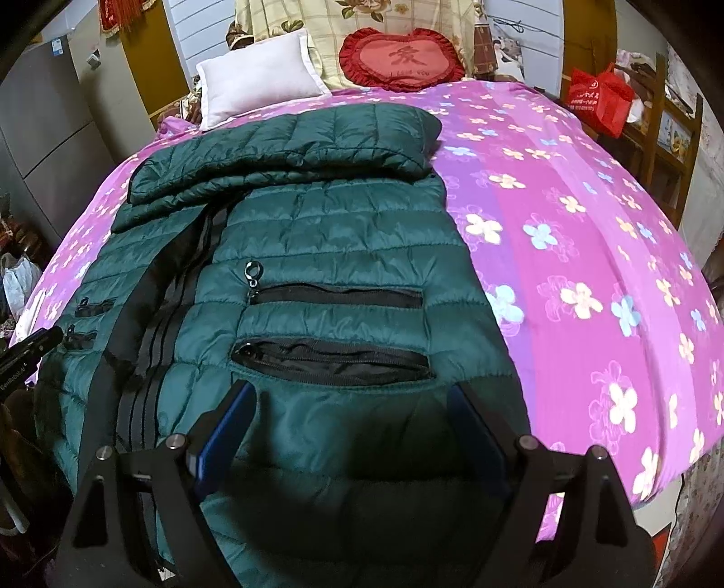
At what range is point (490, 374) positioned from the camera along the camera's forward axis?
123mm

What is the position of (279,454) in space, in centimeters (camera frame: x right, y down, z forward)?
(-3.2, 6.8, 11.3)

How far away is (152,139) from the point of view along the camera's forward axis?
1102 millimetres

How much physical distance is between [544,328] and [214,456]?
8.04 inches

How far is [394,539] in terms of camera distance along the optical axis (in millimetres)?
83

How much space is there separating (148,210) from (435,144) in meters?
0.407

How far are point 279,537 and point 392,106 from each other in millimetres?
410

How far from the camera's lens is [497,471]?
0.063 metres

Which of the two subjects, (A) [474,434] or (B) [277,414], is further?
(B) [277,414]

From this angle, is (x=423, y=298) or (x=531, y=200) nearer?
(x=423, y=298)

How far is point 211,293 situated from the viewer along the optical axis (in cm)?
18.1

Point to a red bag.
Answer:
(597, 100)

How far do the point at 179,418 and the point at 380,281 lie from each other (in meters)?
0.147

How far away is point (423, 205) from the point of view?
0.212 m

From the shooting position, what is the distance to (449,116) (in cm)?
43.1

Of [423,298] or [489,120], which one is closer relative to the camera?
[423,298]

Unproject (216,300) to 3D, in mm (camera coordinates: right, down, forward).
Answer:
(-92, -6, 178)

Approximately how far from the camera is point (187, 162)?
9.65 inches
